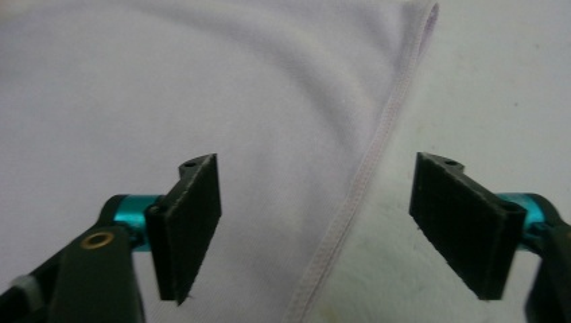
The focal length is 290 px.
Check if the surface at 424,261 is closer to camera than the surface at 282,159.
yep
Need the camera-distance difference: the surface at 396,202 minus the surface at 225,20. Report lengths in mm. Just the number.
-100
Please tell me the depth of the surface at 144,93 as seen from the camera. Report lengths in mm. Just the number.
200
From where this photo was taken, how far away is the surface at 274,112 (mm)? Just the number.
175
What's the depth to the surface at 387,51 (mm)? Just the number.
192
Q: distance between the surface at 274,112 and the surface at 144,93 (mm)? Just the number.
95
